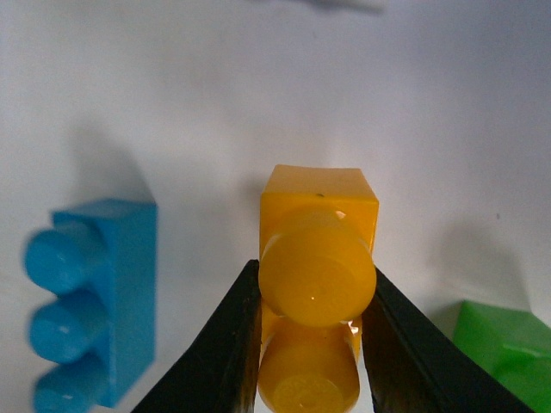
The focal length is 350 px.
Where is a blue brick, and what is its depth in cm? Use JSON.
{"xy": [95, 260], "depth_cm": 14.4}
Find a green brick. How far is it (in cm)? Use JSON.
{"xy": [508, 342], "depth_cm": 12.9}
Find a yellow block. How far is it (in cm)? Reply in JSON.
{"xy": [318, 211], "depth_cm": 8.8}
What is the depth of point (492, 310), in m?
0.15
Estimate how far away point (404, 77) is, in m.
0.15
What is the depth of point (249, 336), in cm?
7.4
